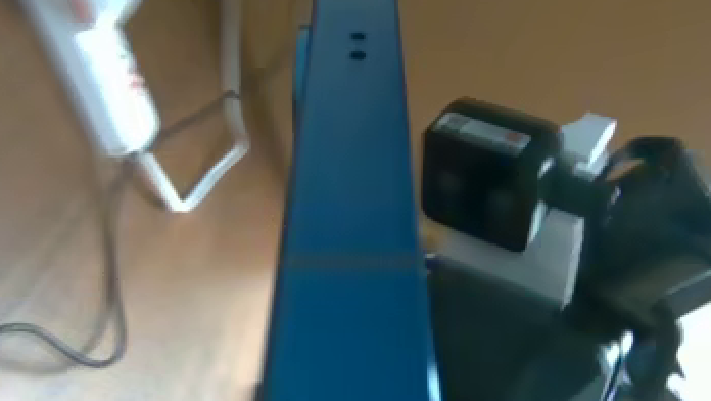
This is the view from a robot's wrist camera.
The photo places the spot at (229,152) at a depth of 76.6 centimeters.
The depth of the spot at (131,109) is 52.5 centimeters.
Seen from the camera, the spot at (522,117) lies at a depth of 22.0 centimeters.
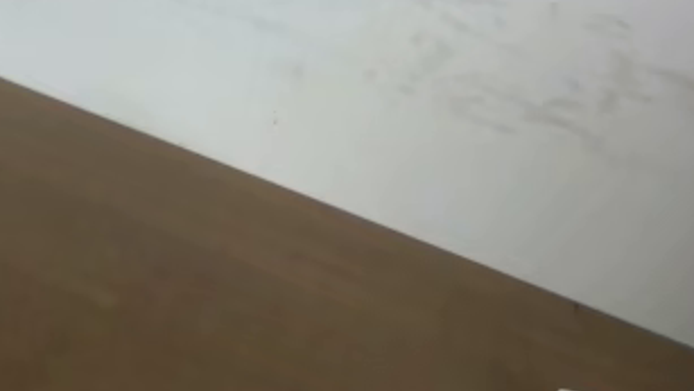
The photo places the spot at (548,245) at a depth of 64.4 centimeters.
The depth of the spot at (193,111) is 62.7 centimeters.
Seen from the camera, the spot at (602,50) lies at a depth of 58.6 centimeters.
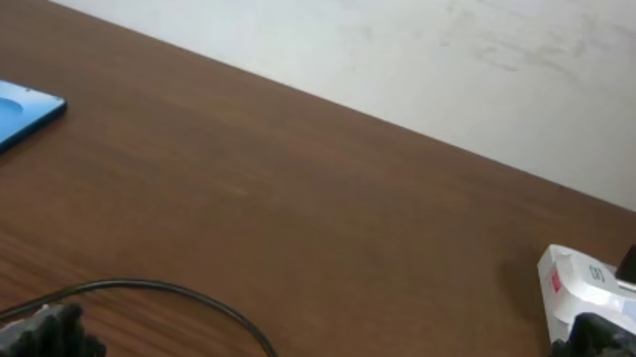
The photo places the spot at (480,198) at a depth of 52.8 centimeters.
The depth of the spot at (274,48) is 62.5 centimeters.
Seen from the camera, the spot at (321,249) lies at a depth of 39.2 centimeters.
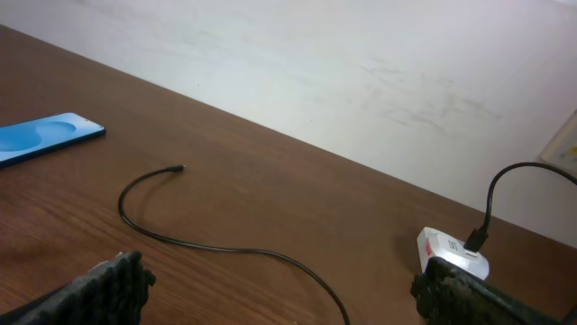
The photo places the spot at (460,246) at a depth of 34.9 centimeters.
The depth of the spot at (410,60) is 53.1 centimeters.
Seen from the camera, the spot at (264,310) lies at a depth of 27.3 centimeters.
